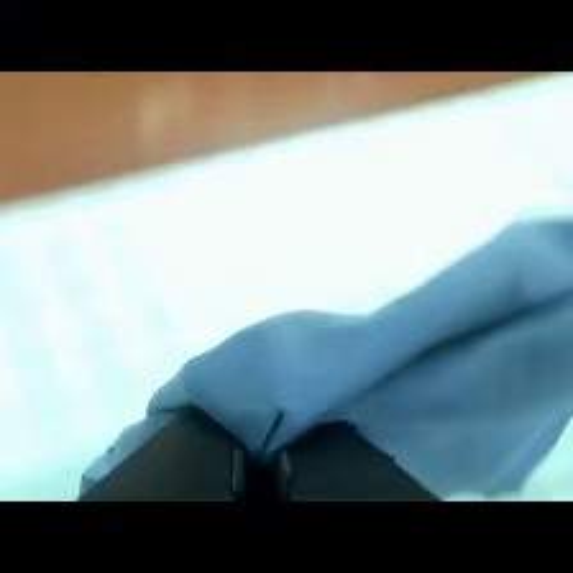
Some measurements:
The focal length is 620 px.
Where along the depth axis is the point at (177, 180), counting from the camera? [millimetres] Number only.
874
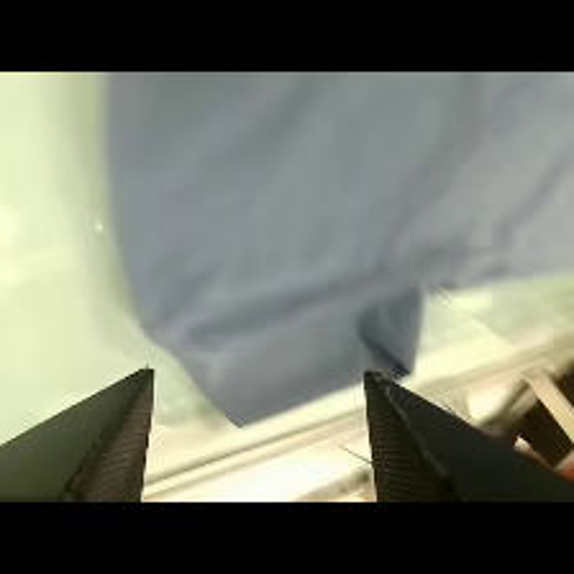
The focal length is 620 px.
Where along the depth axis is the point at (85, 160), counting from the camera? [millimetres] Number only.
208
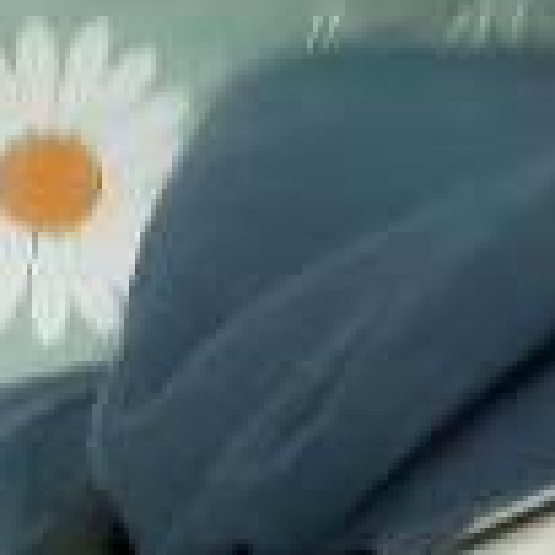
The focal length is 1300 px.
Where along the depth axis is the point at (35, 2), counting from the camera? [millimetres] Number only.
441
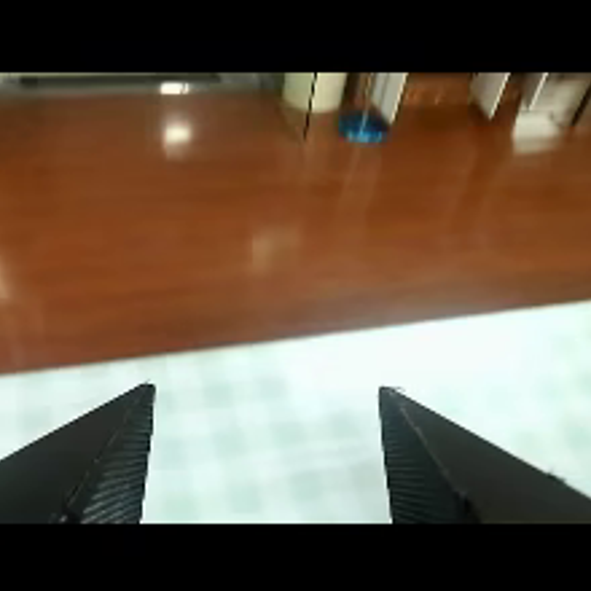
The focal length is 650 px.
Where along the depth axis is the point at (517, 423), counting from the camera? [millimetres] Number only.
884
